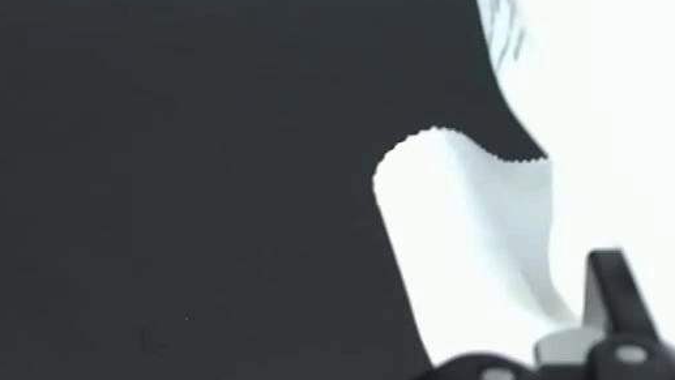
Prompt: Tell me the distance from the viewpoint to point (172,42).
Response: Depth: 54.7 cm.

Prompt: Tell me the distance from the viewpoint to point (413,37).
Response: Depth: 49.8 cm.

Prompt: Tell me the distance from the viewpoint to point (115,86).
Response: Depth: 56.9 cm.

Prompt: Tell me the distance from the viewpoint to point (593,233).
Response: Depth: 16.4 cm.

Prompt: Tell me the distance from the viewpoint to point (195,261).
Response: Depth: 59.4 cm.

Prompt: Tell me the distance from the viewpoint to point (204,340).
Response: Depth: 61.2 cm.

